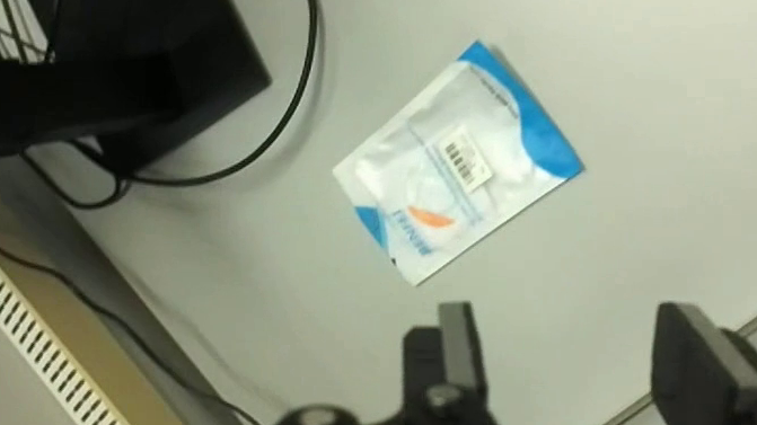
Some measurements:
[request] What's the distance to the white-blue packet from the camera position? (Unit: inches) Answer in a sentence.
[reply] The camera is 28.4 in from the white-blue packet.
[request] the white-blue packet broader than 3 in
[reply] yes
